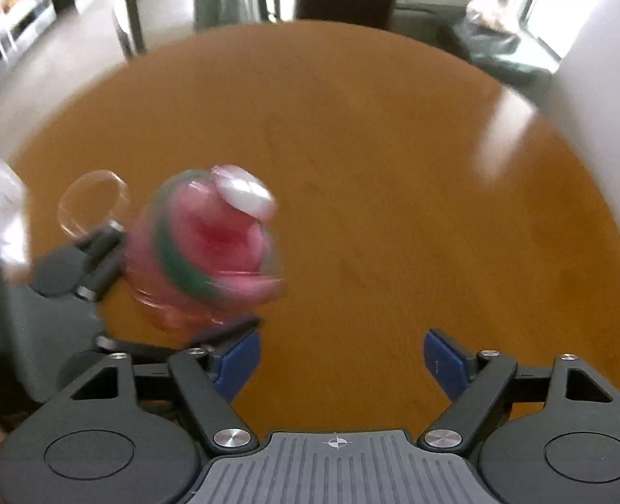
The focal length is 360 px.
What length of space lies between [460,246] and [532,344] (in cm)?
13.9

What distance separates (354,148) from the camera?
1.493ft

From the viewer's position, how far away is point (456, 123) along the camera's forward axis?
0.494 m

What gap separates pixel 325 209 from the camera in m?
0.403

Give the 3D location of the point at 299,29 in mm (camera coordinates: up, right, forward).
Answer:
(473, -31, 657)

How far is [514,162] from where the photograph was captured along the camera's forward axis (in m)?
0.458

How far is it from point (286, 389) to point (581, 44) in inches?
70.22

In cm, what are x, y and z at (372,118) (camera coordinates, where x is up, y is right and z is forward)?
(19.5, 8.8, 49.0)

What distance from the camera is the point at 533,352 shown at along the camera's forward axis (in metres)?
0.319

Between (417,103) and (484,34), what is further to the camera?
(484,34)

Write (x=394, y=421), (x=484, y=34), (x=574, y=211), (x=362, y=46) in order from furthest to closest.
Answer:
1. (x=484, y=34)
2. (x=362, y=46)
3. (x=574, y=211)
4. (x=394, y=421)

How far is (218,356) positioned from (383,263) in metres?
0.286

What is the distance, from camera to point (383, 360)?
313 mm

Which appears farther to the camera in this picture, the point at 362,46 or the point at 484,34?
the point at 484,34

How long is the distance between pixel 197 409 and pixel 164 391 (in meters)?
0.021

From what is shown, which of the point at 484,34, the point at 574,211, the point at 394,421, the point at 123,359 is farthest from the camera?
the point at 484,34

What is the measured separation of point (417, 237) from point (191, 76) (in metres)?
0.483

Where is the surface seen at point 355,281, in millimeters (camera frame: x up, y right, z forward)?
(-29, 45, 356)

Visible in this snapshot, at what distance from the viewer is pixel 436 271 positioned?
1.185 feet

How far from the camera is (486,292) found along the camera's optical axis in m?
0.350

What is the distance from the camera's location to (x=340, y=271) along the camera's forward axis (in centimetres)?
36.2

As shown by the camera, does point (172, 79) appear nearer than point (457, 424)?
No

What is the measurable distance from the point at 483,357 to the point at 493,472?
52mm
